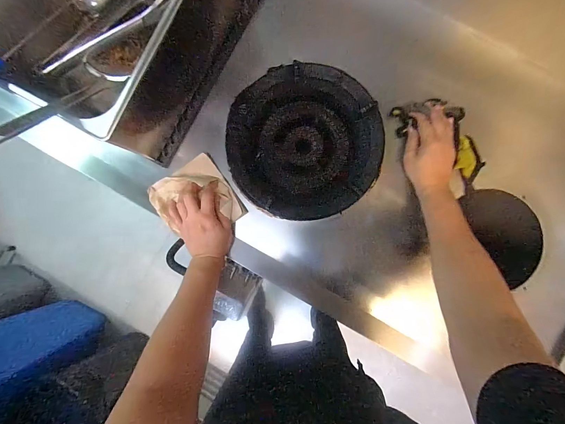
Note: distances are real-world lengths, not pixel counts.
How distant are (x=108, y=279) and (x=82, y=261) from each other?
0.17 meters

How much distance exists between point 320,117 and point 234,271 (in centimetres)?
34.1

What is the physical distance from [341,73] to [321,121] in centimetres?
9.2

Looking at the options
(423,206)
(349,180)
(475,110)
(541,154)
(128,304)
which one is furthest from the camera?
(128,304)

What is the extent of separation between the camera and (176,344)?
1.136 ft

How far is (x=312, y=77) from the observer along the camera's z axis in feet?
1.68

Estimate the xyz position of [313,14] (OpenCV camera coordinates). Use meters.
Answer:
(0.076, -0.492, 0.670)

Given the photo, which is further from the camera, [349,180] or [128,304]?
[128,304]

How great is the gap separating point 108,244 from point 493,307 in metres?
1.65

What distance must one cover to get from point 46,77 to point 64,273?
1327mm

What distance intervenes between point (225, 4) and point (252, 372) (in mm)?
595

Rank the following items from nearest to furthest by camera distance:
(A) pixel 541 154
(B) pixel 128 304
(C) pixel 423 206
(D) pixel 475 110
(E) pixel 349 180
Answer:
(C) pixel 423 206 → (E) pixel 349 180 → (A) pixel 541 154 → (D) pixel 475 110 → (B) pixel 128 304

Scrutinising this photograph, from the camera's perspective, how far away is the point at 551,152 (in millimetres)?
887

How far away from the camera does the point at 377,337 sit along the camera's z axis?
49.3cm

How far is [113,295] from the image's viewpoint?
1436 mm

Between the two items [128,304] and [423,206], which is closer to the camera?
[423,206]

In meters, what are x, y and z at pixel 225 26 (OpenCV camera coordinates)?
(-0.103, -0.336, 0.487)

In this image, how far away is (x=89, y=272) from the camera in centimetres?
144.4

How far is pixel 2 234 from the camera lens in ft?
4.67

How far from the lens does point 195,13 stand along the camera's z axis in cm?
44.8

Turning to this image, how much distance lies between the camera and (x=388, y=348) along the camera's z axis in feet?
1.58

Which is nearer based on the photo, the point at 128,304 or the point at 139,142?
the point at 139,142

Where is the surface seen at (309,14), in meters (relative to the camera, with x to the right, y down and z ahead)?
(0.068, -0.494, 0.672)
